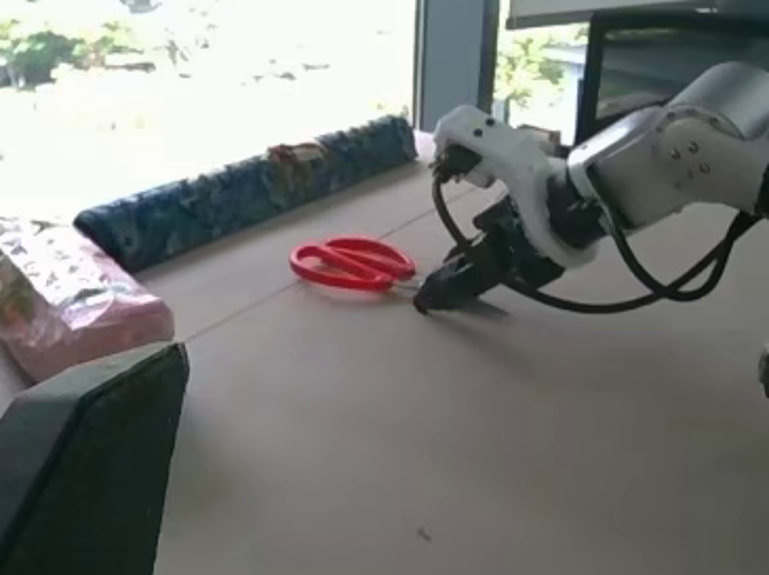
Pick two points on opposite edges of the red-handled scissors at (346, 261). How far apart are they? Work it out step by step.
Physical size ~ 9.0 cm
Opposite edges: (292, 255), (415, 270)
Apparent size = sqrt((415 - 292)**2 + (270 - 255)**2) = 124 px
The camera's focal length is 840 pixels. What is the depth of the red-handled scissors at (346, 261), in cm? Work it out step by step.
Depth = focal length * physical size / apparent size = 840 * 9.0 / 124 = 61.0 cm
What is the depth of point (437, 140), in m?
0.488
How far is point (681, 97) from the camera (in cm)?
41.1
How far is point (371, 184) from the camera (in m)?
0.766
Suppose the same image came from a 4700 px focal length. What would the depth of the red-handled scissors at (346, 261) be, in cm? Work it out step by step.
Depth = focal length * physical size / apparent size = 4700 * 9.0 / 124 = 341.1 cm
